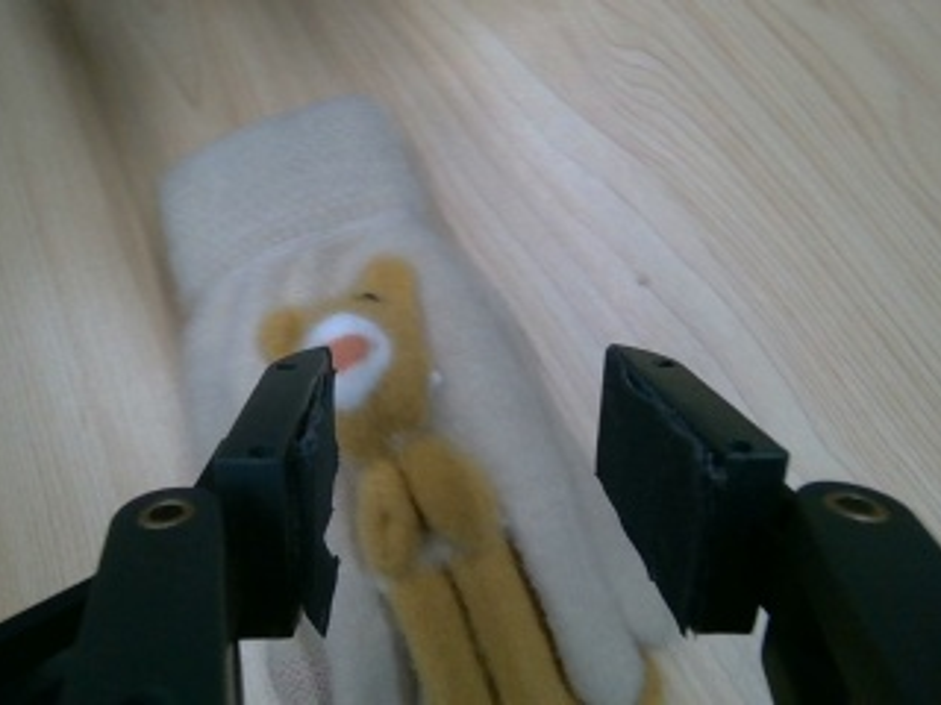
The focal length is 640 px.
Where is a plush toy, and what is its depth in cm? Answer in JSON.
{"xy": [430, 521], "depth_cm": 15.1}
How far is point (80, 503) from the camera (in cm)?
19.2
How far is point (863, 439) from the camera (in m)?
0.190
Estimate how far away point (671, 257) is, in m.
0.210
